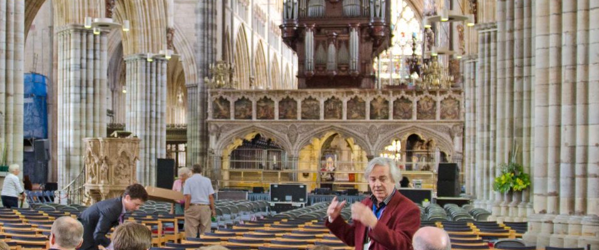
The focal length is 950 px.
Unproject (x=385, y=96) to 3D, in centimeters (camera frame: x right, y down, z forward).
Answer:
(332, -110, 3774)

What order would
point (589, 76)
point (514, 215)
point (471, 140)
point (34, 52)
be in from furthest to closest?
point (34, 52) > point (471, 140) > point (514, 215) > point (589, 76)

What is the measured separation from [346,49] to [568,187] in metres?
29.4

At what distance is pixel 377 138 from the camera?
37299mm

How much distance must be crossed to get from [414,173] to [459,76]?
8227mm

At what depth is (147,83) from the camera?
34.4m

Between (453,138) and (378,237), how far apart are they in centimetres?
3260

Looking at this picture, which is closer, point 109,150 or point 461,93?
point 109,150

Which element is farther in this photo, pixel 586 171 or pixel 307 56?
pixel 307 56

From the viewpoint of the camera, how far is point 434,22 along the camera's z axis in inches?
1098

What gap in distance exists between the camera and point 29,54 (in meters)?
39.2

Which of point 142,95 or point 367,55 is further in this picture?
point 367,55

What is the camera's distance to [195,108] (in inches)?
1492

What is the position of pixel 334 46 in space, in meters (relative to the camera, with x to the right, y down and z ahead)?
(1.49, -3.44, 42.19)

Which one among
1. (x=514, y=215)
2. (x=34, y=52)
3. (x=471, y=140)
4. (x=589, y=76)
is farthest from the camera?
(x=34, y=52)

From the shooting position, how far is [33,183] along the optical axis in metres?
37.5

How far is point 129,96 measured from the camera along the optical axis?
34.5 metres

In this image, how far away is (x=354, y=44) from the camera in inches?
1650

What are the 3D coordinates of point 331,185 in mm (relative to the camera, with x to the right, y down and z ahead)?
(1213, 2339, 37040)

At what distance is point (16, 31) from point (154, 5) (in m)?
11.9

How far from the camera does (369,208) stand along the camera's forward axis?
16.6 ft

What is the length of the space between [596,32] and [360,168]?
29.9 m

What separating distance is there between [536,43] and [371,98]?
23.8 m
